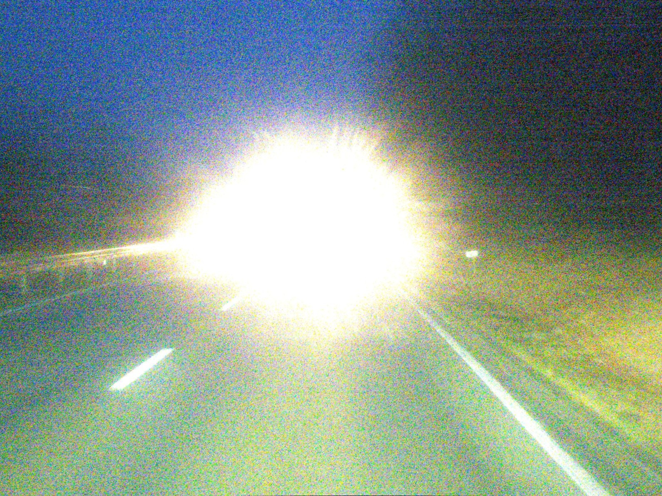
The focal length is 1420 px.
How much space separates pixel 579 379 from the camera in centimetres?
1295

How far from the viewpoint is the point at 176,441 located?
9734 millimetres

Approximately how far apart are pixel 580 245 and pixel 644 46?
517 cm

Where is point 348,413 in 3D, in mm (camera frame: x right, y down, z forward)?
(142, 1314, 11343)

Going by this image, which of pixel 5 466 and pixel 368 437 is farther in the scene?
pixel 368 437

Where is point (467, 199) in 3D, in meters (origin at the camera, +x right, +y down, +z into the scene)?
(6.11, -2.18, 63.42)

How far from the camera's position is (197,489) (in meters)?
8.09

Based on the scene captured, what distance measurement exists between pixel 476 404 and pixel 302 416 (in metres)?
1.67

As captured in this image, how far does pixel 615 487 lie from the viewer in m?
8.36

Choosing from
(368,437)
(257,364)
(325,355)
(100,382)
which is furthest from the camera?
(325,355)

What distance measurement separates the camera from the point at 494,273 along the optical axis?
1308 inches

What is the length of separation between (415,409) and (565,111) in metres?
27.9

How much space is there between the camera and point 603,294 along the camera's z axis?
67.9 ft

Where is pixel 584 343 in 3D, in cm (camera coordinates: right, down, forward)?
(298, 112, 1663)

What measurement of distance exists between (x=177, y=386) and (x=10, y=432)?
2.76m

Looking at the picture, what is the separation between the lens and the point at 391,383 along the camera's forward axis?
43.5 ft

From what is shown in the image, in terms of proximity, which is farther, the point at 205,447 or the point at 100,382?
the point at 100,382

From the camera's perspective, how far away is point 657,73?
29.9 m

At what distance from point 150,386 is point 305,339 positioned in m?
6.09

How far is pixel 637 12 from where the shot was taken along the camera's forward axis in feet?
98.6

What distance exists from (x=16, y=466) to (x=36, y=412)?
2506 mm

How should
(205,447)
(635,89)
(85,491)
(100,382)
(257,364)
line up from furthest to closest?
(635,89) > (257,364) > (100,382) > (205,447) > (85,491)

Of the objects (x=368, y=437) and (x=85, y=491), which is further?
(x=368, y=437)
